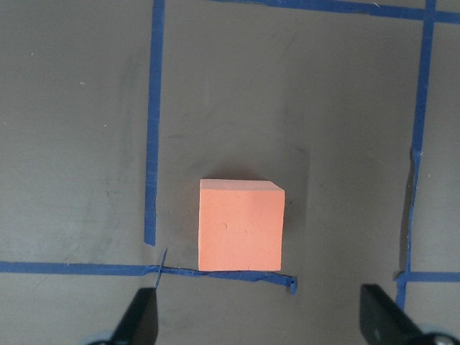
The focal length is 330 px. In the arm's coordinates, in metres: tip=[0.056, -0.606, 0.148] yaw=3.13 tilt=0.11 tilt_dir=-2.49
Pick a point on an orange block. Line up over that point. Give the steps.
Orange block: at (241, 212)
Where the gripper would land: (239, 250)
Offset right in the image ≈ 0.003 m
Offset up in the image ≈ 0.028 m
Image right, in the arm's axes = (cos(yaw), sin(yaw)) = (cos(3.13), sin(3.13)) = (-1.000, 0.012)
Image up, in the arm's axes = (-sin(yaw), cos(yaw)) = (-0.012, -1.000)
Move = offset right × image right + offset up × image up = 0.003 × (-1.000, 0.012) + 0.028 × (-0.012, -1.000) = (-0.003, -0.028) m
New position = tip + move = (0.056, -0.606) + (-0.003, -0.028) = (0.053, -0.634) m
Length of the move = √((-0.003)² + (-0.028)²) = 0.028 m
Lined up before moving (within 0.02 m)? 0.028 ≥ 0.02, so no
